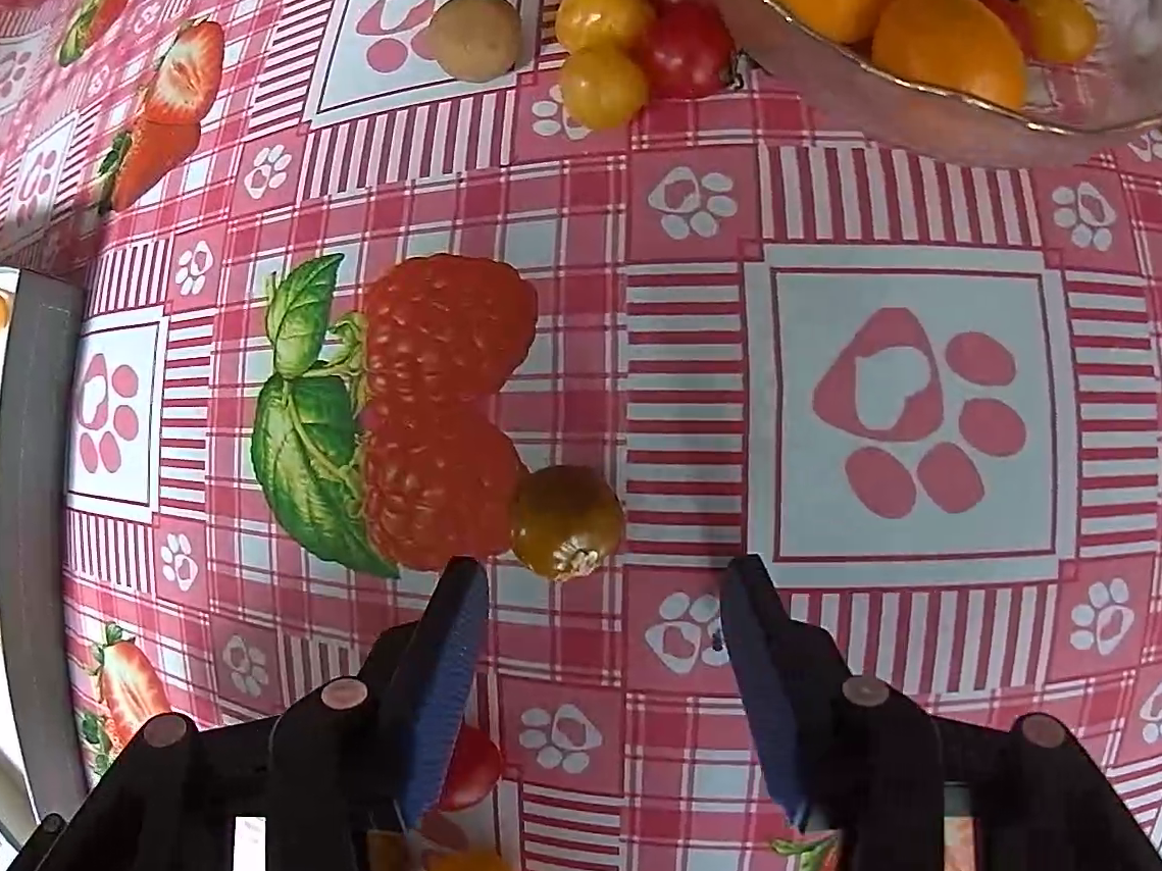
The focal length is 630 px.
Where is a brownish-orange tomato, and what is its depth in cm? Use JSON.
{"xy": [567, 521], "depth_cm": 11.6}
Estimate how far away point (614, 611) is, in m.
0.132
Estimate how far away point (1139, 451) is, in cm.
10.6
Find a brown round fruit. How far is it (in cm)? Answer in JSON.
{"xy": [473, 36], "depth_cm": 13.1}
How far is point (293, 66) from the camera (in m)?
0.168
